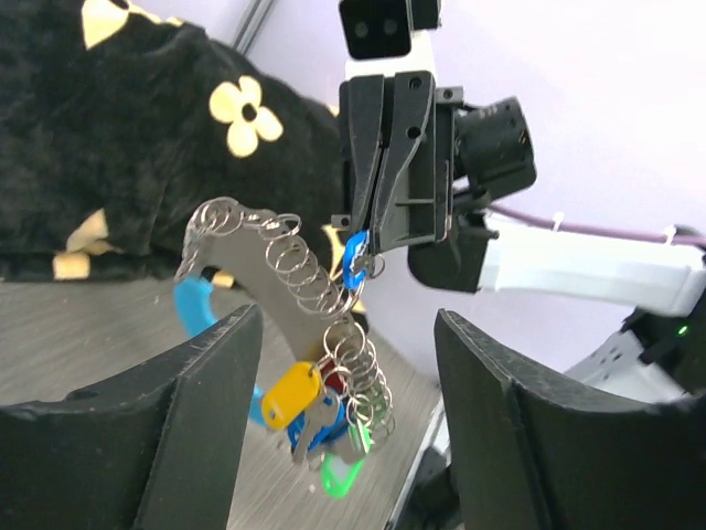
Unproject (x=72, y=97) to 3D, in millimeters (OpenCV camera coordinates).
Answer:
(-271, -162, 411)

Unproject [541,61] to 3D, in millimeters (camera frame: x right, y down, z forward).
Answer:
(288, -315, 658)

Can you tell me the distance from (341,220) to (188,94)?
298 millimetres

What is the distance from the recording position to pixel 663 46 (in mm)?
599

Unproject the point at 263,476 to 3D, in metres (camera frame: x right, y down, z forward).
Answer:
(-0.098, 0.227, 0.466)

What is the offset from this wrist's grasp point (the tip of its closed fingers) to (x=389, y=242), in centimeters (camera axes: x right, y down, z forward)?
(2.0, -2.9, 6.8)

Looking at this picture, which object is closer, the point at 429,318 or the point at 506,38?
the point at 506,38

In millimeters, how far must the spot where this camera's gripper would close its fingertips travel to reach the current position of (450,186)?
151

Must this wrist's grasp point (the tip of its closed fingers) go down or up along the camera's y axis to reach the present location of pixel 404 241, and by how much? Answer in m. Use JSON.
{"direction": "up", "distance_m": 0.031}

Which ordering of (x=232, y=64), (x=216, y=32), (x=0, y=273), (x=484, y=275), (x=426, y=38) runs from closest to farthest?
(x=426, y=38), (x=484, y=275), (x=0, y=273), (x=232, y=64), (x=216, y=32)

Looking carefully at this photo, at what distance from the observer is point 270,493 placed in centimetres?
45.7

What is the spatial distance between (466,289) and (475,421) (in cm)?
28.2

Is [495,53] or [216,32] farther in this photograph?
[216,32]

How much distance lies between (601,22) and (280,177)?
1.684 feet

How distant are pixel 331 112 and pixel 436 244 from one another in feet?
1.396

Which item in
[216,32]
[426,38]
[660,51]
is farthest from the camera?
[216,32]

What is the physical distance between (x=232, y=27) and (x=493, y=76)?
481 mm

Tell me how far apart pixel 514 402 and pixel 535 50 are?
0.724 metres

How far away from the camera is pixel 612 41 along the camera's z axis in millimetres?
619

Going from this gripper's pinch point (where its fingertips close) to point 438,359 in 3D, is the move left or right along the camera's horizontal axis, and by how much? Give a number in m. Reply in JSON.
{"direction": "right", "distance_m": 0.031}

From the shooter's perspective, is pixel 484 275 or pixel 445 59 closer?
pixel 484 275

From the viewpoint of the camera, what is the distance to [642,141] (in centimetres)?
63.9

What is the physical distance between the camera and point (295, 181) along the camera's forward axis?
59.1 centimetres

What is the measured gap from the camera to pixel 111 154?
1.446 ft

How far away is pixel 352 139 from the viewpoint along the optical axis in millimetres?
248

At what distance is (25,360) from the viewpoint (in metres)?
0.405

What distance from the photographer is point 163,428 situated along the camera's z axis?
0.074m
